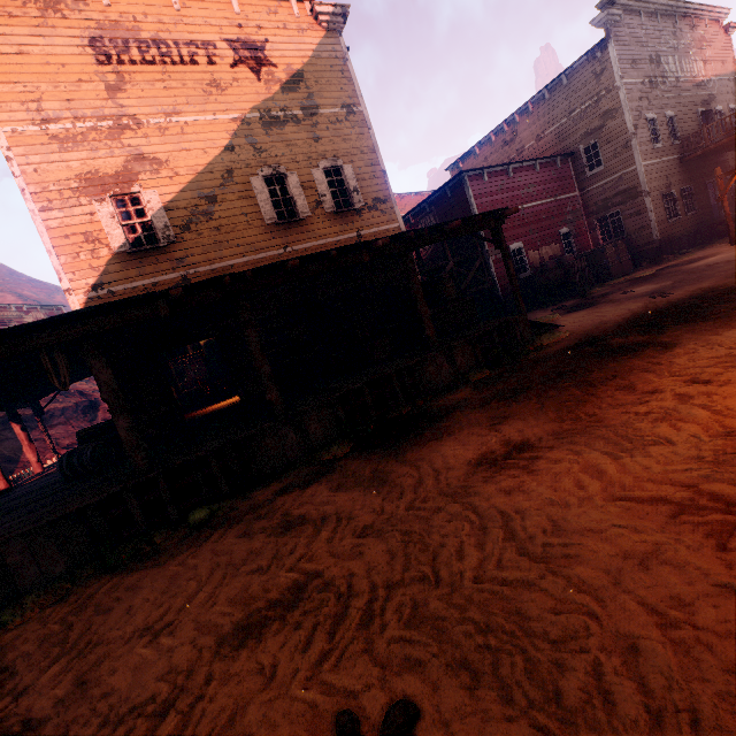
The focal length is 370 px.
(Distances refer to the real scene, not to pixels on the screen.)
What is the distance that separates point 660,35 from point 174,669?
31.4 metres

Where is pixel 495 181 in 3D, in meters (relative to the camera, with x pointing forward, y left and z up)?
(17.89, -6.18, 9.09)

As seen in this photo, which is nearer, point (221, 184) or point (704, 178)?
point (221, 184)

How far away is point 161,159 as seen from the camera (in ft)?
32.3

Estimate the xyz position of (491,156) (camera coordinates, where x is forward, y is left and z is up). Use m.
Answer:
(24.98, -8.39, 14.33)

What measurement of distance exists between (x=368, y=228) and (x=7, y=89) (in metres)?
9.41

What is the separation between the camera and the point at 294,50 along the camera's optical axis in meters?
11.6

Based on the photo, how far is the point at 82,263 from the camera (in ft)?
29.5

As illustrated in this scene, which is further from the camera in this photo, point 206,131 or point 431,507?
point 206,131

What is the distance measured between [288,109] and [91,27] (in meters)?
5.00

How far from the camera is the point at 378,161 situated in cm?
1277

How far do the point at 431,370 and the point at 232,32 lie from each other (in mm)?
11474

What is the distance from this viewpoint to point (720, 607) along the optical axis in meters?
2.08

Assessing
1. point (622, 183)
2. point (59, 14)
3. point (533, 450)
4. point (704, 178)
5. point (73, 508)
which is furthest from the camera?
point (704, 178)

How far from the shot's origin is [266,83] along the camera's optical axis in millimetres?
11148

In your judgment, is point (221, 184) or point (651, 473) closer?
point (651, 473)

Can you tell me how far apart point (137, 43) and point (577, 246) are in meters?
20.9

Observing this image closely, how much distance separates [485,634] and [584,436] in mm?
2904

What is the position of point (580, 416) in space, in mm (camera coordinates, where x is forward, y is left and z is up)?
(4988, -2876, -663)

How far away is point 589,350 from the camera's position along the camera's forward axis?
26.2 feet

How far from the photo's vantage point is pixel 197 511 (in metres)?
5.75

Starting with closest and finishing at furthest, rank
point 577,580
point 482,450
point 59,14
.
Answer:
point 577,580
point 482,450
point 59,14

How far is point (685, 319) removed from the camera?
7824mm
